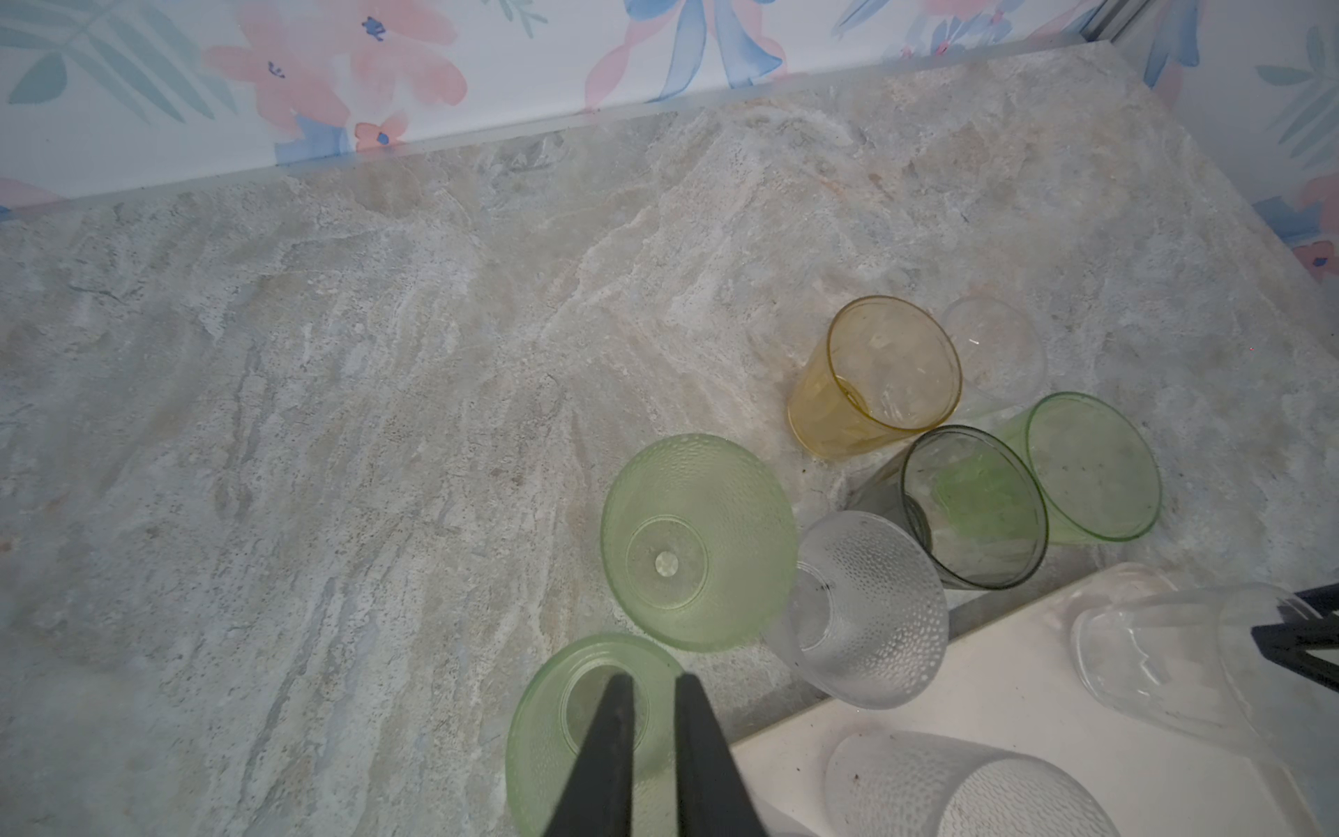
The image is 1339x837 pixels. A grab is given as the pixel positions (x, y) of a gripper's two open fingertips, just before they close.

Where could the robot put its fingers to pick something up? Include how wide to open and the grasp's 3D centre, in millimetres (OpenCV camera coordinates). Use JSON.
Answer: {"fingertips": [[624, 457], [684, 672]], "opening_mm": 89, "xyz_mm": [-3, 53, 206]}

